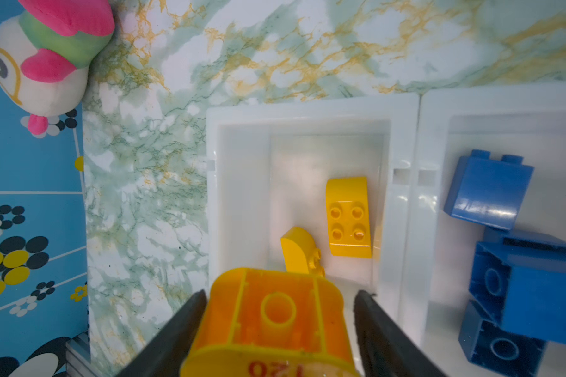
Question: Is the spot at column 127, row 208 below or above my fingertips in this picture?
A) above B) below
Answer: A

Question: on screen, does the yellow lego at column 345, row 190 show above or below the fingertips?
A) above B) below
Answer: A

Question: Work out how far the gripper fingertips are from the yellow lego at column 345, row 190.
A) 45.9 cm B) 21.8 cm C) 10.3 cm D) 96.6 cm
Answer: C

